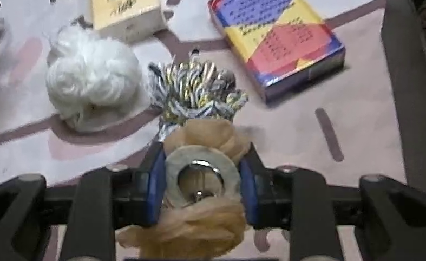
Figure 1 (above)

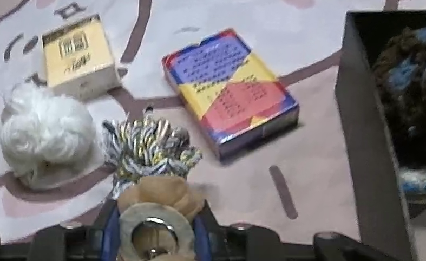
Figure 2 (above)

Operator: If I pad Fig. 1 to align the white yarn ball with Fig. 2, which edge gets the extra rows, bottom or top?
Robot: top
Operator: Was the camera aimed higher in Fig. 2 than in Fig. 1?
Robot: yes
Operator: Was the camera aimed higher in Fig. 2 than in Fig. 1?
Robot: yes
